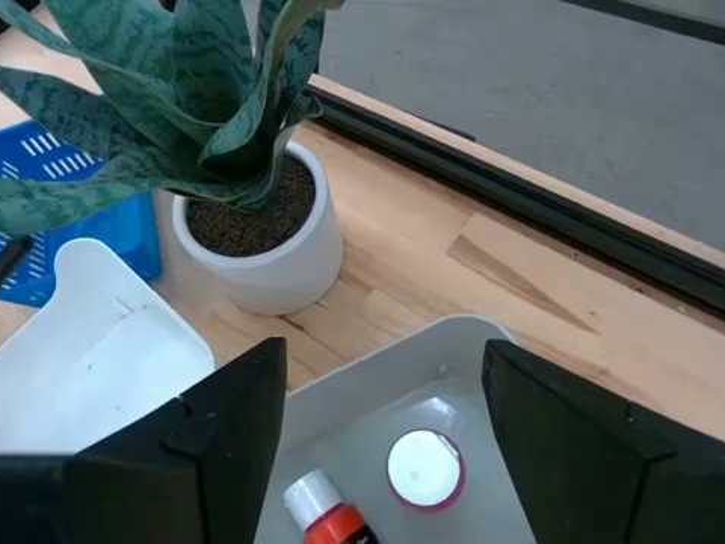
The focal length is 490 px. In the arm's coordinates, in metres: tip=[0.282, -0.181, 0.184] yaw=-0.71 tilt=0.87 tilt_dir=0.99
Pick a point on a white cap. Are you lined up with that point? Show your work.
White cap: pixel (311, 497)
Going straight down, the gripper lands at: (405, 437)
Offset right in the picture: about -0.052 m
Offset up in the picture: about -0.016 m
Picture right, in the arm's axes = (cos(yaw), sin(yaw)) = (cos(-0.71), sin(-0.71)) = (0.758, -0.652)
Picture up, in the arm's axes = (-sin(yaw), cos(yaw)) = (0.652, 0.758)
Move = offset right * picture right + offset up * picture up = -0.052 * (0.758, -0.652) + (-0.016) * (0.652, 0.758) = (-0.050, 0.022) m
Target = tip + move = (0.282, -0.181) + (-0.050, 0.022) = (0.232, -0.159) m
Length of the move = sqrt((-0.050)^2 + 0.022^2) = 0.055 m
Lined up (within 0.02 m)? 0.055 >= 0.02, so no
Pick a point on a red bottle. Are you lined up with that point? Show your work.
Red bottle: pixel (331, 522)
Going straight down, the gripper lands at: (405, 437)
Offset right in the picture: about -0.041 m
Offset up in the picture: about -0.027 m
Picture right, in the arm's axes = (cos(yaw), sin(yaw)) = (cos(-0.71), sin(-0.71)) = (0.758, -0.652)
Picture up, in the arm's axes = (-sin(yaw), cos(yaw)) = (0.652, 0.758)
Move = offset right * picture right + offset up * picture up = -0.041 * (0.758, -0.652) + (-0.027) * (0.652, 0.758) = (-0.049, 0.006) m
Target = tip + move = (0.282, -0.181) + (-0.049, 0.006) = (0.233, -0.175) m
Length of the move = sqrt((-0.049)^2 + 0.006^2) = 0.049 m
Lined up (within 0.02 m)? 0.049 >= 0.02, so no
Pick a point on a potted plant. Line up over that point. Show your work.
Potted plant: pixel (174, 82)
Going straight down, the gripper lands at: (405, 437)
Offset right in the picture: about -0.093 m
Offset up in the picture: about 0.146 m
Picture right, in the arm's axes = (cos(yaw), sin(yaw)) = (cos(-0.71), sin(-0.71)) = (0.758, -0.652)
Picture up, in the arm's axes = (-sin(yaw), cos(yaw)) = (0.652, 0.758)
Move = offset right * picture right + offset up * picture up = -0.093 * (0.758, -0.652) + 0.146 * (0.652, 0.758) = (0.025, 0.171) m
Target = tip + move = (0.282, -0.181) + (0.025, 0.171) = (0.307, -0.010) m
Length of the move = sqrt(0.025^2 + 0.171^2) = 0.173 m
Lined up to begin with (within 0.02 m)? 0.173 >= 0.02, so no
